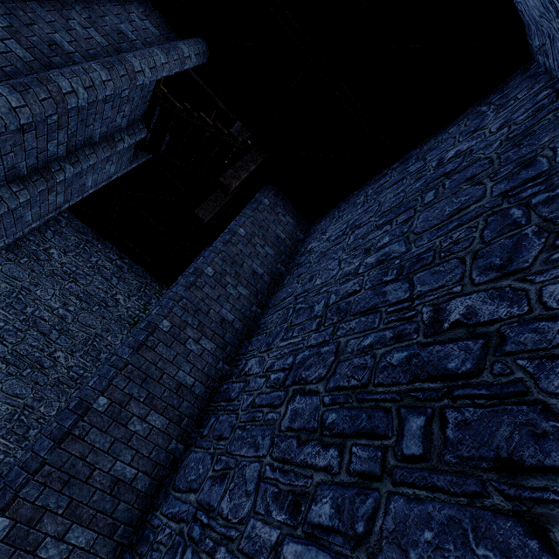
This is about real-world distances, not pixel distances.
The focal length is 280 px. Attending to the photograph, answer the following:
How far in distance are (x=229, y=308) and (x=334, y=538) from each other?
4512 millimetres

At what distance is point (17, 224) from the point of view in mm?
5488

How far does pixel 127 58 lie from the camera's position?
4949mm

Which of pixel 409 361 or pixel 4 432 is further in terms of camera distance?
pixel 4 432

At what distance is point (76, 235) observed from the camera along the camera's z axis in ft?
46.1

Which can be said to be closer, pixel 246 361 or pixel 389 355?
pixel 389 355

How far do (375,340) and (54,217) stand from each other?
16404 mm

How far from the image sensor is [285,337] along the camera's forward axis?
4.66 metres

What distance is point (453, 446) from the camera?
178cm

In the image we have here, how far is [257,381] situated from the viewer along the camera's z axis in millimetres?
4340

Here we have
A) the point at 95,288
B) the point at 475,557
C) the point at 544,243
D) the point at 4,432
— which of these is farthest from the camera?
the point at 95,288

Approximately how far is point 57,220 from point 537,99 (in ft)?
57.6

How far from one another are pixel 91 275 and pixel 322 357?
14325 mm

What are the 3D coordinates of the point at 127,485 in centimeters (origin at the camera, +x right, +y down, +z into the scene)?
(-220, 297, 404)

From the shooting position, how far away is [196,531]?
9.95 feet

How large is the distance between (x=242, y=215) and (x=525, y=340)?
255 inches

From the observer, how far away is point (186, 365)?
5.11 m

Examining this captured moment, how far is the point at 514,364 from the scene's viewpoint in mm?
1842

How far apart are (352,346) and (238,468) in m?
1.93

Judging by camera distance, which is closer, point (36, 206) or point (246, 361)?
point (246, 361)

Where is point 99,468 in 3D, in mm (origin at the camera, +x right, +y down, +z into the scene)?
(-2531, 2653, 3922)

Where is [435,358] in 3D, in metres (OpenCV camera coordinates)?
(1.29, 0.65, 2.31)

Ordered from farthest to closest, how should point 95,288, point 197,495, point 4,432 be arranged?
point 95,288
point 4,432
point 197,495
